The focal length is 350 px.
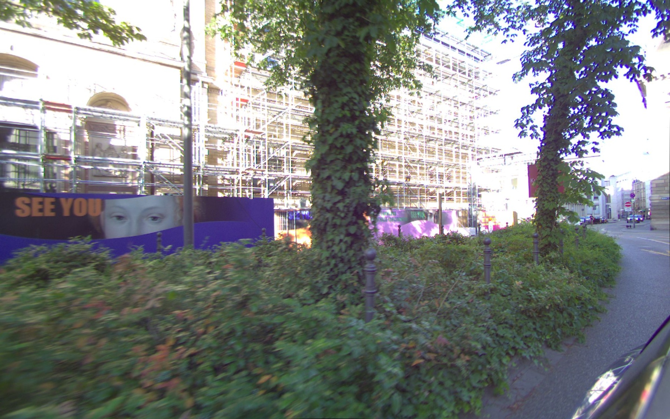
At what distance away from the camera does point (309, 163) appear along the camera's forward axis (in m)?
4.18

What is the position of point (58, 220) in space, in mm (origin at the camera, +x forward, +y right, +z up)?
(6898, -5419, -279)

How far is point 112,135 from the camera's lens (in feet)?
57.1

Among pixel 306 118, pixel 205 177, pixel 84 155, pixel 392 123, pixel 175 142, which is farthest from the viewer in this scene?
pixel 205 177

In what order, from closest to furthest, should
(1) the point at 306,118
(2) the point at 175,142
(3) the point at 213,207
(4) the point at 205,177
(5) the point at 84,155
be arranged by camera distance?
(1) the point at 306,118
(3) the point at 213,207
(5) the point at 84,155
(2) the point at 175,142
(4) the point at 205,177

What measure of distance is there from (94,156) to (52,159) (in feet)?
6.31

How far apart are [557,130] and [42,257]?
9.03 meters

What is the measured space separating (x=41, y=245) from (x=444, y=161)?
29.7 meters

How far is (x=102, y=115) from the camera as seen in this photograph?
51.0 feet

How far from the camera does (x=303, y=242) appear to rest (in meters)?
3.83

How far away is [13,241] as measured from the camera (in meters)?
6.52

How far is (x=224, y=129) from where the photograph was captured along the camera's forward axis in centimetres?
1835

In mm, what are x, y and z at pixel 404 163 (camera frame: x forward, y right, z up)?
(30637, 6510, 3571)

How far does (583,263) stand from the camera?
7.13 meters

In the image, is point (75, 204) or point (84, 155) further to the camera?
point (84, 155)

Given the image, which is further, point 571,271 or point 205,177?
point 205,177

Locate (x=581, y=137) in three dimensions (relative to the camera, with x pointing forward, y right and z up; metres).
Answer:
(6.90, 4.99, 1.31)

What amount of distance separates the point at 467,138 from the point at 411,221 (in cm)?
1421

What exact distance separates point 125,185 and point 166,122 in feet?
12.9

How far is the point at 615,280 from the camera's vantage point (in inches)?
294

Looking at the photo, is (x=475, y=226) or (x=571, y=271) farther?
(x=475, y=226)

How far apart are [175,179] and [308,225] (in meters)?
16.2

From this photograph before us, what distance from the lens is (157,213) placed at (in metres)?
7.95
